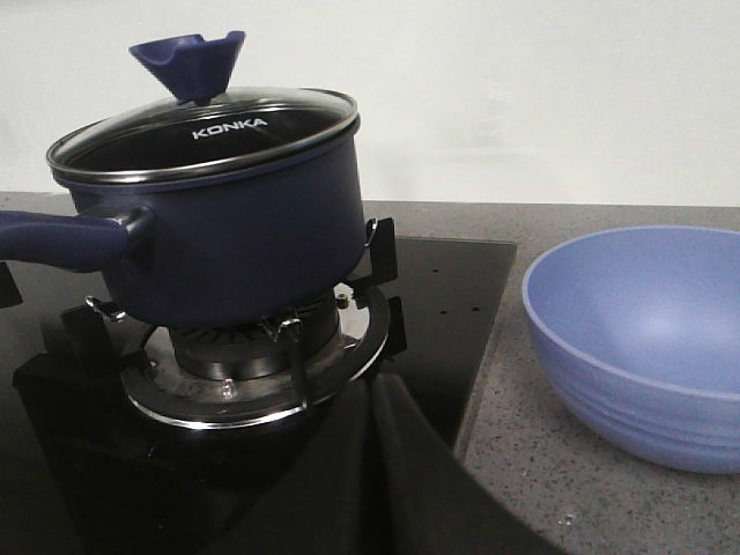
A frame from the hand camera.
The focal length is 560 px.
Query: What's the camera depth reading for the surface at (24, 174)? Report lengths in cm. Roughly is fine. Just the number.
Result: 80
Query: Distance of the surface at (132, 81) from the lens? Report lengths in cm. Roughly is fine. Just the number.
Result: 67
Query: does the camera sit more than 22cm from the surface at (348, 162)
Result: Yes
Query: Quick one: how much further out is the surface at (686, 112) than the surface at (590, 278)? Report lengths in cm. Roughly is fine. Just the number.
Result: 17
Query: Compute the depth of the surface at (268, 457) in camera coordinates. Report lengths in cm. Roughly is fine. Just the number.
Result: 29
